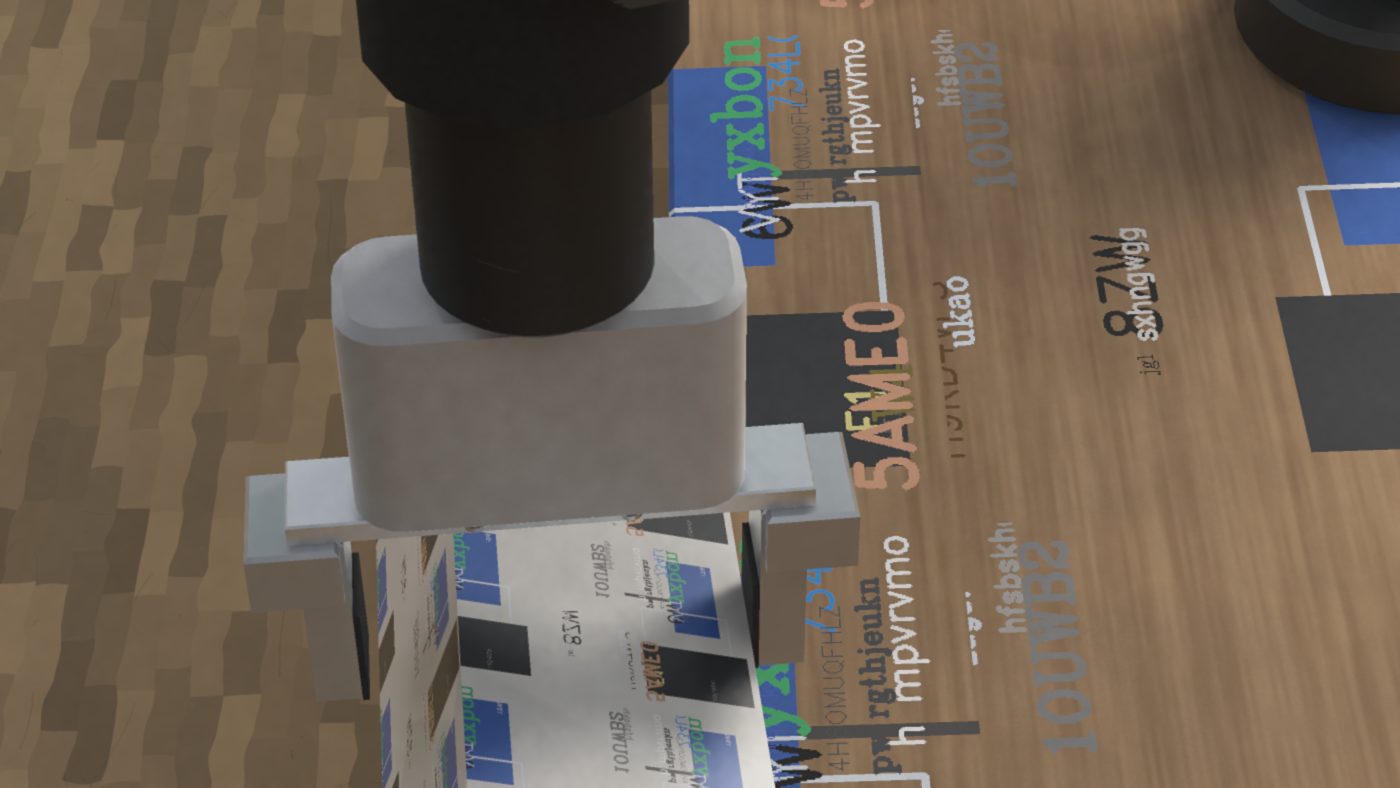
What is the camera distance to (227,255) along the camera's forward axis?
1.88 meters

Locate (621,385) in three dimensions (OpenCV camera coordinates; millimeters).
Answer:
(-16, -2, 564)

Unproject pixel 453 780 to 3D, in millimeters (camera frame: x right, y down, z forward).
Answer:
(-53, 83, 585)

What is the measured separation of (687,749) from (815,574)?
0.719 feet

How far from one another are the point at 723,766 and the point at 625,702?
1.03 inches

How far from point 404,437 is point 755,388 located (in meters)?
0.31

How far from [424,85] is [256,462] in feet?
4.16

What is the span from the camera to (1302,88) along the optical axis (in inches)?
37.68

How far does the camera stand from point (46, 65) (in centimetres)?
203.4

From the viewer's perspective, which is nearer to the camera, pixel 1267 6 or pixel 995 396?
pixel 995 396

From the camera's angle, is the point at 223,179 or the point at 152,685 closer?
the point at 152,685

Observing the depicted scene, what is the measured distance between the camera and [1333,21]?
0.94 m

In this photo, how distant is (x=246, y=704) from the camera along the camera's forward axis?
160.7 centimetres

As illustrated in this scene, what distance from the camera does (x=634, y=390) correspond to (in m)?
0.57

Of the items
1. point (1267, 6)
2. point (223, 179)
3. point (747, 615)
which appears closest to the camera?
point (747, 615)

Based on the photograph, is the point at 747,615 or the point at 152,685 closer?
the point at 747,615

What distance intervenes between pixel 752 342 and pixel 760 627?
0.876 feet

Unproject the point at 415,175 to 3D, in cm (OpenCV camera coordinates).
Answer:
(-5.6, -4.3, 53.6)

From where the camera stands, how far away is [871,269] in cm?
90.7

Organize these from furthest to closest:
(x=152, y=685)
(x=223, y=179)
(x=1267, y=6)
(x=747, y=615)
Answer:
(x=223, y=179)
(x=152, y=685)
(x=1267, y=6)
(x=747, y=615)

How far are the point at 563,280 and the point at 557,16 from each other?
0.220 ft

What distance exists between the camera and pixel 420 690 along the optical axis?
633 mm

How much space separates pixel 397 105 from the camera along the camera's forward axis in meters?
1.99
